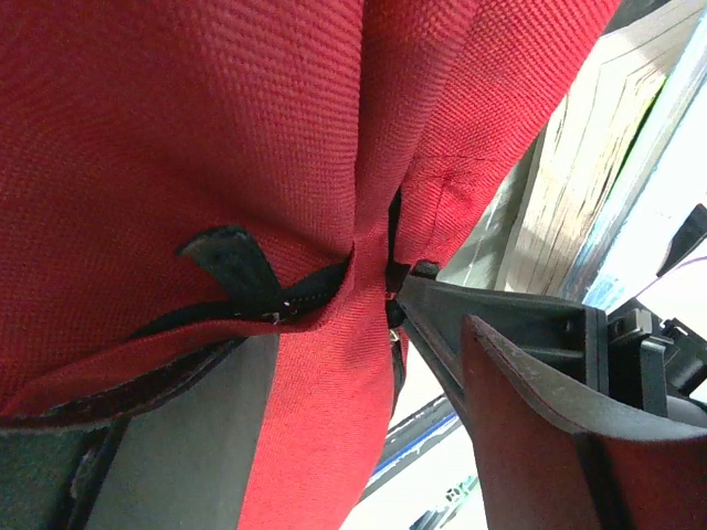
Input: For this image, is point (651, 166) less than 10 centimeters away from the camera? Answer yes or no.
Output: No.
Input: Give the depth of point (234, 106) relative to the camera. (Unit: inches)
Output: Roughly 3 inches from the viewpoint.
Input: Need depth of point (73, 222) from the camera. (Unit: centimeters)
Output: Point (73, 222) sits about 9 centimeters away.
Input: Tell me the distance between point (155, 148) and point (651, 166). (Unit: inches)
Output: Around 6 inches, point to point.
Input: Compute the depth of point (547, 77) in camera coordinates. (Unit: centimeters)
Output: Roughly 11 centimeters from the viewpoint.
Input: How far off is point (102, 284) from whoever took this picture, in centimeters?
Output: Looks like 10 centimeters.
